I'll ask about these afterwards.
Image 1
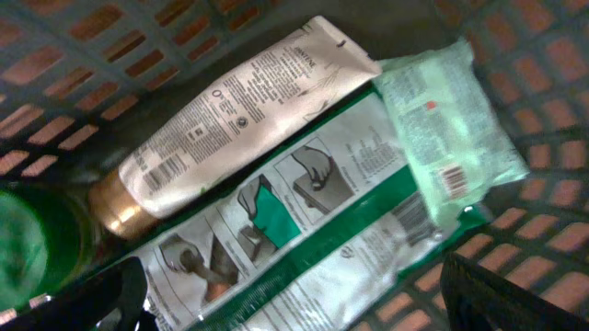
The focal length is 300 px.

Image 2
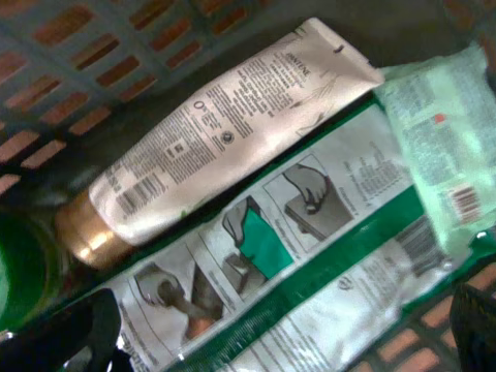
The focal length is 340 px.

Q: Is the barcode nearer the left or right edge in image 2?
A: left
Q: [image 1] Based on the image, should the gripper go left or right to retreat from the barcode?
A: right
